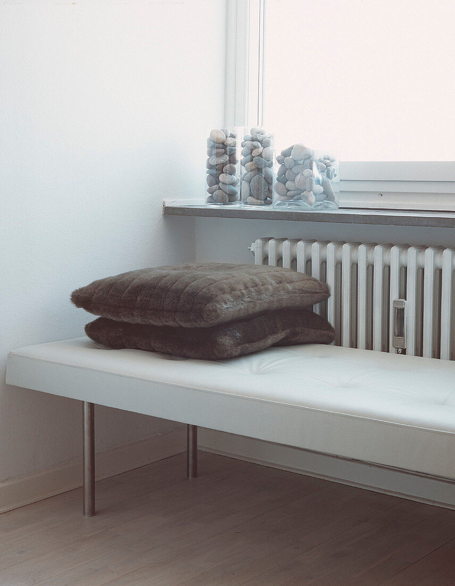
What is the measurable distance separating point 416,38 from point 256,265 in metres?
0.74

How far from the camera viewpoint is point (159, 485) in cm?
198

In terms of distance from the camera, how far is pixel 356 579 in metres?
1.45

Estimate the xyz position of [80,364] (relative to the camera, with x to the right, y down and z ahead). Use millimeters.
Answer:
(-329, 159, 1580)

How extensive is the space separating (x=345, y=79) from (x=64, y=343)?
3.57 ft

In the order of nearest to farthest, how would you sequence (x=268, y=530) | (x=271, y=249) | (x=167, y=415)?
(x=167, y=415) < (x=268, y=530) < (x=271, y=249)

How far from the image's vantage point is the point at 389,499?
6.15 feet

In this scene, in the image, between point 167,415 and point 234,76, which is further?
point 234,76

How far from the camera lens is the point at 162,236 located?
7.12 feet

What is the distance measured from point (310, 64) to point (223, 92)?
32 cm

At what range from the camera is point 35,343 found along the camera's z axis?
1.84 meters

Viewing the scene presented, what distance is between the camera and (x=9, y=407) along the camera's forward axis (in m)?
1.78

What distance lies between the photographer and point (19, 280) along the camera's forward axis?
178 centimetres

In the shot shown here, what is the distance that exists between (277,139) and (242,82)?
0.23 m

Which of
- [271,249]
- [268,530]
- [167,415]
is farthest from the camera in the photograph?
[271,249]

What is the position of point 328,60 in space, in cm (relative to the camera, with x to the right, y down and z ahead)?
(29, -68, 207)

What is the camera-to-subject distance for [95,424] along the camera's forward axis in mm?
1993

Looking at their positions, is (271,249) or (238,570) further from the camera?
(271,249)

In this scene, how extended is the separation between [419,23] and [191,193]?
2.69ft

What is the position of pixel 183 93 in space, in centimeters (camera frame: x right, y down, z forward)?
(-13, -61, 215)

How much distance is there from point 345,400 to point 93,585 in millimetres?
645

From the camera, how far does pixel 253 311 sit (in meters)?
1.59

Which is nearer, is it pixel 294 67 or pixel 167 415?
pixel 167 415
